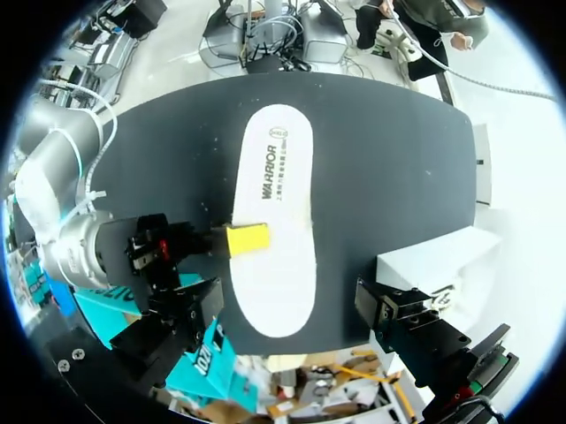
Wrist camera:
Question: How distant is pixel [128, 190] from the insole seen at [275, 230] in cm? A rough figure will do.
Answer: 37

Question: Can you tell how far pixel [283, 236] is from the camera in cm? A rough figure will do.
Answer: 17

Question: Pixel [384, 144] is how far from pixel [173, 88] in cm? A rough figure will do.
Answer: 126

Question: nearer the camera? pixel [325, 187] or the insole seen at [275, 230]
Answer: insole seen at [275, 230]

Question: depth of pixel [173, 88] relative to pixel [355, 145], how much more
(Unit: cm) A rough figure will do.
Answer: 50

